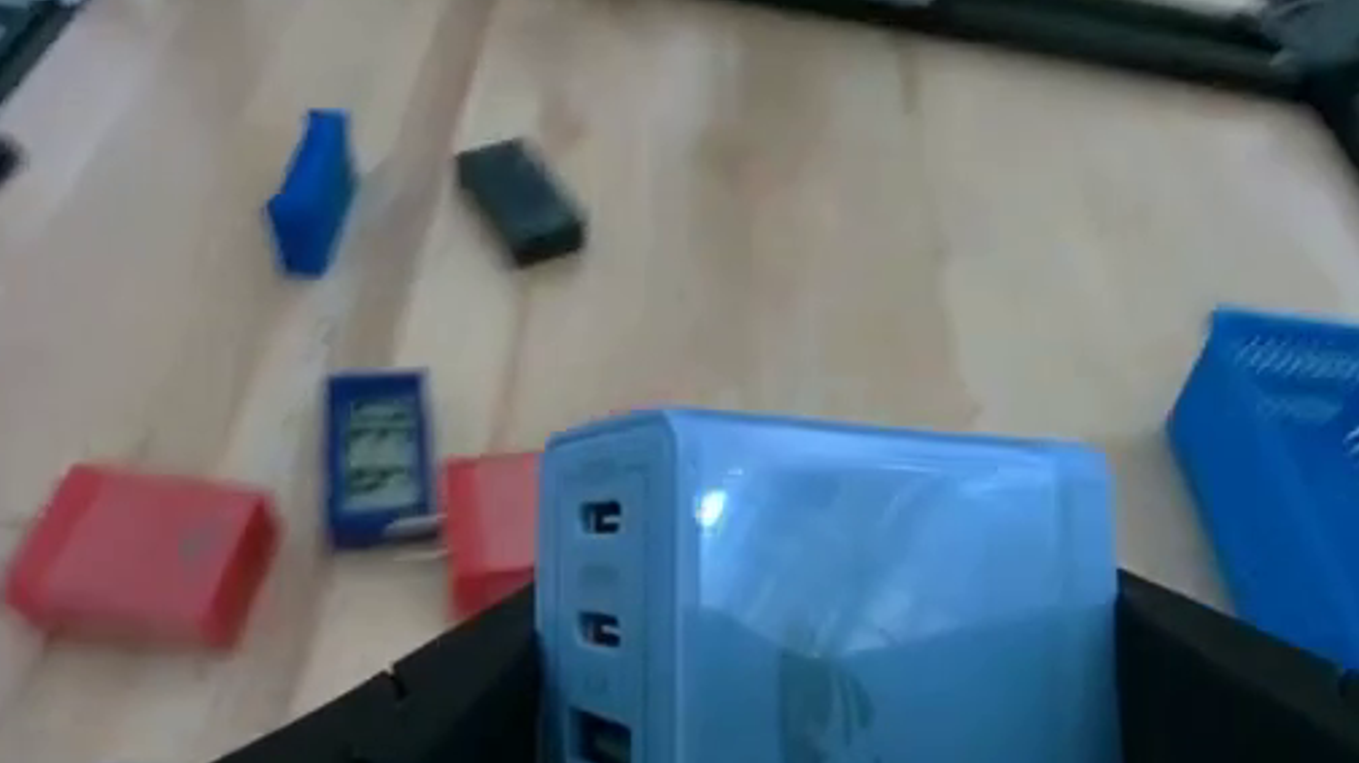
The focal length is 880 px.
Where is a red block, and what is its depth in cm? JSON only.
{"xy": [141, 562], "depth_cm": 24.4}
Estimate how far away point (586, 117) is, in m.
0.438
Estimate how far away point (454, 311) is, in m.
0.351
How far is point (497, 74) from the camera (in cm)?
44.3
